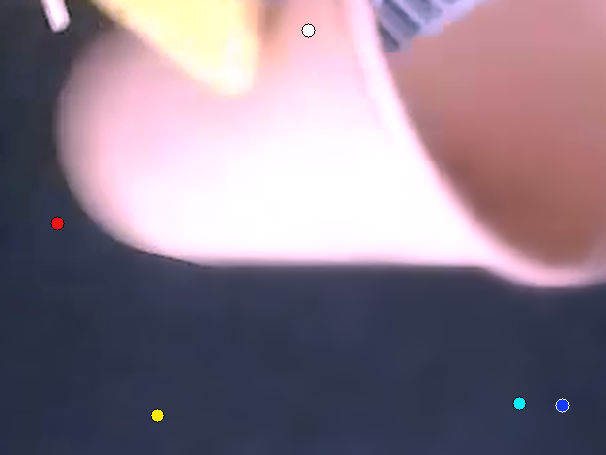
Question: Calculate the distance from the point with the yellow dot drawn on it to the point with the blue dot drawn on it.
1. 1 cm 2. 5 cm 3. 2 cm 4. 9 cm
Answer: 4

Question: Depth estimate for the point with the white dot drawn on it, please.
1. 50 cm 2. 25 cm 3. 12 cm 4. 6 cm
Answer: 3

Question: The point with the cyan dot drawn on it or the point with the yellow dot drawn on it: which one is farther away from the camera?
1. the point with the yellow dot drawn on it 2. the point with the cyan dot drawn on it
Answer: 1

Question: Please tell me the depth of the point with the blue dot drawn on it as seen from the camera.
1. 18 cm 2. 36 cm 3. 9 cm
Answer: 1

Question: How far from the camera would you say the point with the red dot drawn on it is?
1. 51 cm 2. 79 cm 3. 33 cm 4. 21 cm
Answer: 4

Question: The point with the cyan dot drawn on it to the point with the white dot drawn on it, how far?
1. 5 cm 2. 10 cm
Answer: 2

